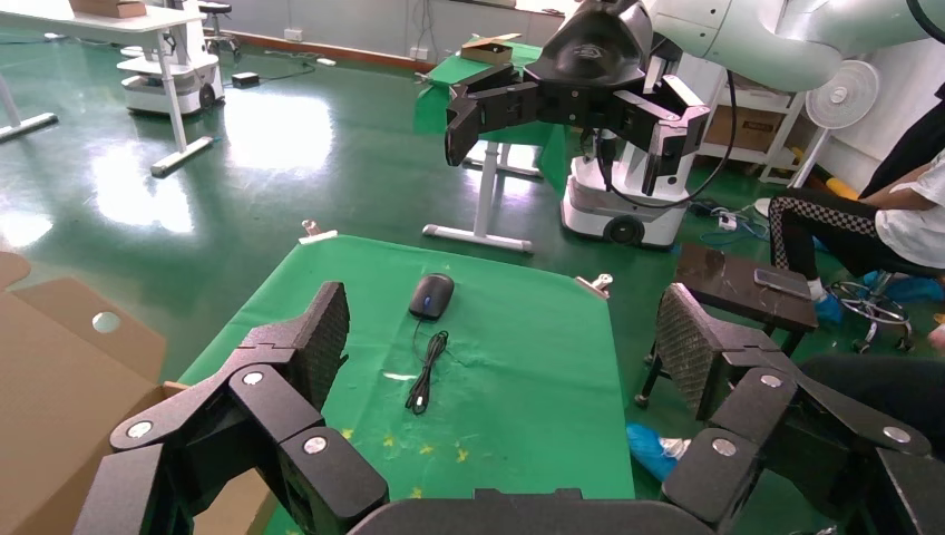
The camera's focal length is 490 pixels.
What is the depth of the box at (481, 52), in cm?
213.9
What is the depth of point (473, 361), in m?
0.712
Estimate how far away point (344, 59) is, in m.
4.457
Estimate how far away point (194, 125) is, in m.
3.063
